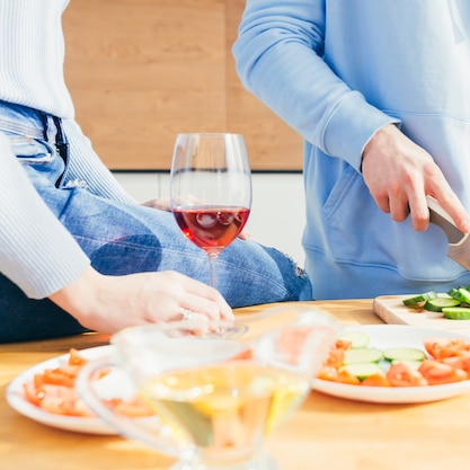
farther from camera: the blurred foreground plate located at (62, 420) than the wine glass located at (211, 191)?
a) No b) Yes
a) No
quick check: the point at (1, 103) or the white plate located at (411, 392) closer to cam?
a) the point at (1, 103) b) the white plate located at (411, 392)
b) the white plate located at (411, 392)
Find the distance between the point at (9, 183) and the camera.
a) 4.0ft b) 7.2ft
a) 4.0ft
